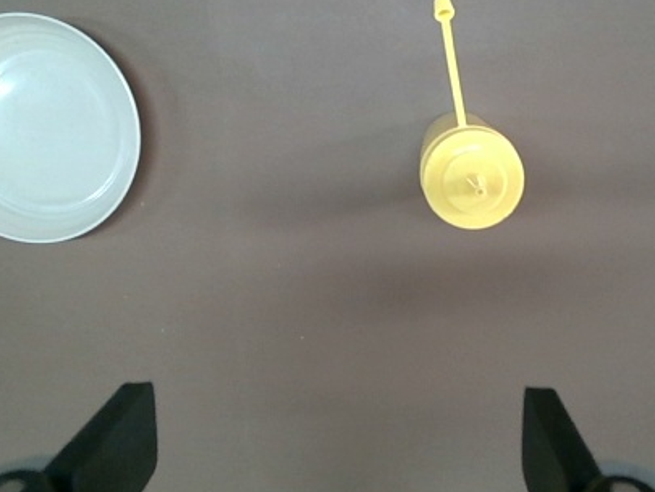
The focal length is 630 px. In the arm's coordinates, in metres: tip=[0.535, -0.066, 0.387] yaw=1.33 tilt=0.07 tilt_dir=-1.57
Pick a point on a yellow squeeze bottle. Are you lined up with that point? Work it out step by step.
Yellow squeeze bottle: pixel (474, 173)
Going straight down, the gripper lands at: (397, 184)
Error right in the image ≈ 0.053 m
Error up in the image ≈ 0.031 m
Image right, in the arm's axes = (cos(yaw), sin(yaw)) = (cos(1.33), sin(1.33)) = (0.238, 0.971)
Image up, in the arm's axes = (-sin(yaw), cos(yaw)) = (-0.971, 0.238)
Move = error right × image right + error up × image up = 0.053 × (0.238, 0.971) + 0.031 × (-0.971, 0.238) = (-0.017, 0.059) m
Target = tip + move = (0.535, -0.066) + (-0.017, 0.059) = (0.518, -0.007) m
Length of the move = √((-0.017)² + 0.059²) = 0.061 m
Lined up (within 0.02 m)? 0.061 ≥ 0.02, so no
